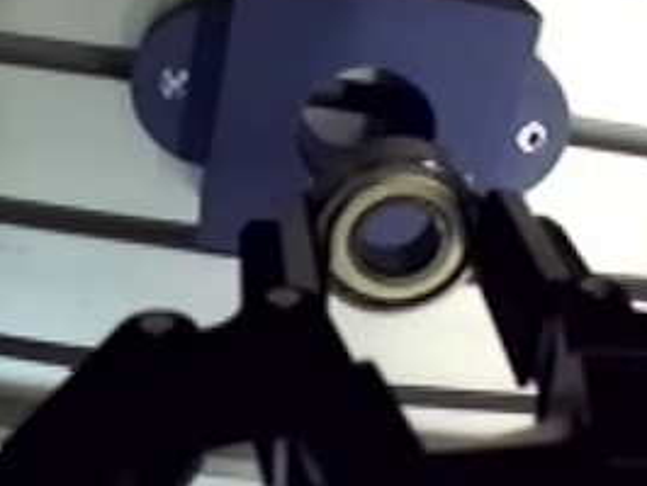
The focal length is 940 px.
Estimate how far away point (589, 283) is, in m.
0.14
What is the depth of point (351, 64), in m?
0.22
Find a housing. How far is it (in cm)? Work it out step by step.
Pixel: (268, 71)
Edges: (140, 118), (535, 35)
Size in pixels = sqrt((535 - 140)^2 + (118 - 35)^2) = 404 px
Physical size: about 10.2 cm
Depth = focal length * physical size / size in pixels = 940 * 10.2 / 404 = 23.7 cm
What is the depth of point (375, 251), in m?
0.18
